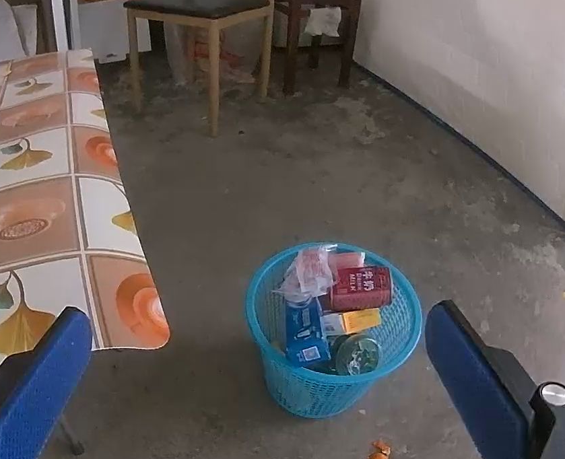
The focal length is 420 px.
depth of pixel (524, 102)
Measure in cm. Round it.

112 centimeters.

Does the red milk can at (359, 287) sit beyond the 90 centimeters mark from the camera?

No.

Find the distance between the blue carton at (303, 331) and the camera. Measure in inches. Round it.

20 inches.

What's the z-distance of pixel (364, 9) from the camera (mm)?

1715 millimeters.

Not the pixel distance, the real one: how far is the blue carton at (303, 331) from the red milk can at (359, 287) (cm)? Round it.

12 centimeters.

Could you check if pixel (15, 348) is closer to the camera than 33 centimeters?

Yes.

